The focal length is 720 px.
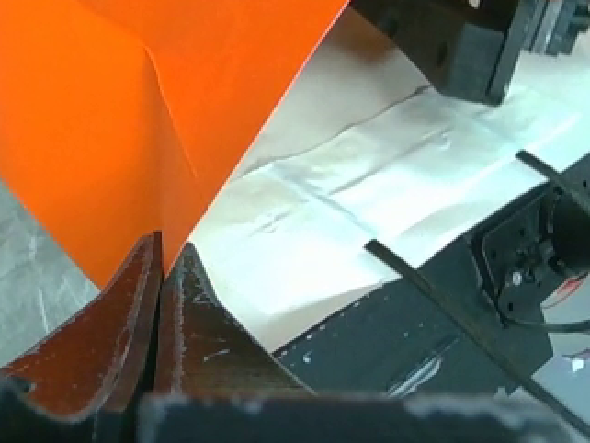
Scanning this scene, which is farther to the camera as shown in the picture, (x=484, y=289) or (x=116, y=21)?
(x=484, y=289)

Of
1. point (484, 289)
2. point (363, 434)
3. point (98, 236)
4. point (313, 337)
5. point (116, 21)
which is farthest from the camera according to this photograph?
point (484, 289)

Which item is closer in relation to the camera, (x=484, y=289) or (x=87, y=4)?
(x=87, y=4)

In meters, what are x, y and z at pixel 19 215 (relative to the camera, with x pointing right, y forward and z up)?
(-0.126, 0.317, 0.002)

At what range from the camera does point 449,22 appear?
19.9cm

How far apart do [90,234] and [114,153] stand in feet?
0.081

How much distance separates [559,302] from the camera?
59.0cm

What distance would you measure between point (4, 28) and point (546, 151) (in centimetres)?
17.9

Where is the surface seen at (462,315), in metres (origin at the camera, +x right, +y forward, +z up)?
(0.111, 0.510, -0.062)

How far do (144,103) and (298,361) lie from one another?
30.4 centimetres

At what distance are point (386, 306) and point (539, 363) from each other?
0.165 m

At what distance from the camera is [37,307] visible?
321 mm

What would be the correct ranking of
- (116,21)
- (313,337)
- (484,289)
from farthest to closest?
(484,289) → (313,337) → (116,21)

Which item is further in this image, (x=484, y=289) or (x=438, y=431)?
(x=484, y=289)

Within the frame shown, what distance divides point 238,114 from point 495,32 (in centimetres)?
10.1

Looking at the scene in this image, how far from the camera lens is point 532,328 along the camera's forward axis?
55.6 cm

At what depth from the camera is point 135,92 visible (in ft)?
0.445

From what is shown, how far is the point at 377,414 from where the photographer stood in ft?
0.112

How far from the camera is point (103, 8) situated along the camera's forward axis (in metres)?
0.133

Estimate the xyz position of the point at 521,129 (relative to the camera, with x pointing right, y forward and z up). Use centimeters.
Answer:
(7.5, 25.1, 3.1)

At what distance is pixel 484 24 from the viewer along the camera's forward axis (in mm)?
193

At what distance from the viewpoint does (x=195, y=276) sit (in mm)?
119
